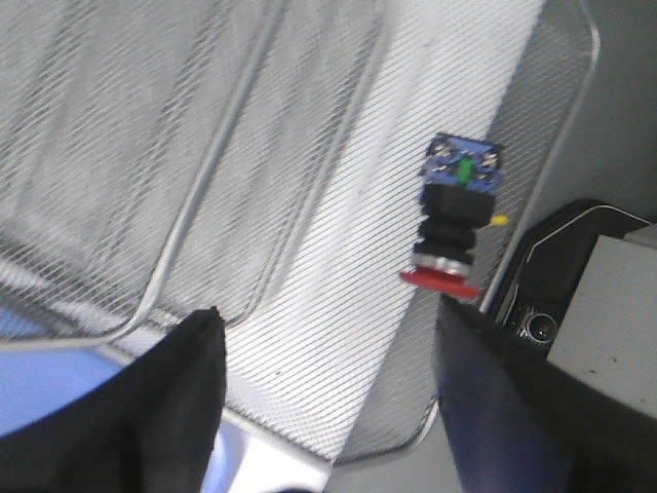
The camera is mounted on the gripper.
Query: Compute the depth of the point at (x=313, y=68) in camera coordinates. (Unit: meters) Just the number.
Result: 0.361
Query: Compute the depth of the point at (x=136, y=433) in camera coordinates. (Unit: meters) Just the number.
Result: 0.072
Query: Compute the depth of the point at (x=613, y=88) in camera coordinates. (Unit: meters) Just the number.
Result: 1.067
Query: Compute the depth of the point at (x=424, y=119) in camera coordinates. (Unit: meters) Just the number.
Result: 0.356
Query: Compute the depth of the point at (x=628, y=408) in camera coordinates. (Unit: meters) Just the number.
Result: 0.074
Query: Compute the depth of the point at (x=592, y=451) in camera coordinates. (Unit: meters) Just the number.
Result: 0.062
